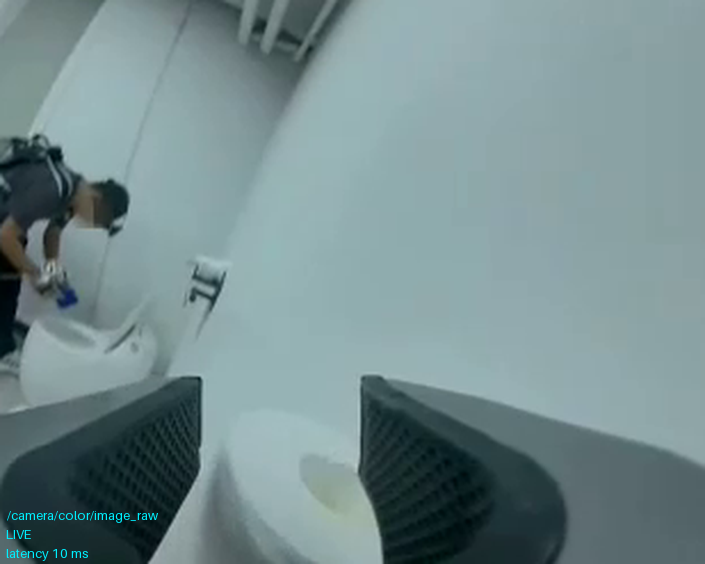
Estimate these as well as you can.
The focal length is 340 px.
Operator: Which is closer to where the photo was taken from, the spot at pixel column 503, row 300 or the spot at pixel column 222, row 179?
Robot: The spot at pixel column 503, row 300
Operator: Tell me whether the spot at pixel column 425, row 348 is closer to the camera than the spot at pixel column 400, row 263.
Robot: Yes
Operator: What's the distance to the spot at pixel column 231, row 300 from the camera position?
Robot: 89.9 cm
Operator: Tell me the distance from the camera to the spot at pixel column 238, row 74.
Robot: 200.6 cm
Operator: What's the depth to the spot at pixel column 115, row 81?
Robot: 167.9 cm
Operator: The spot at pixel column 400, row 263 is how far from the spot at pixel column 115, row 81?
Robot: 248.4 cm
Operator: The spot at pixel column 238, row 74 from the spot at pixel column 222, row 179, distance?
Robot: 77.8 cm
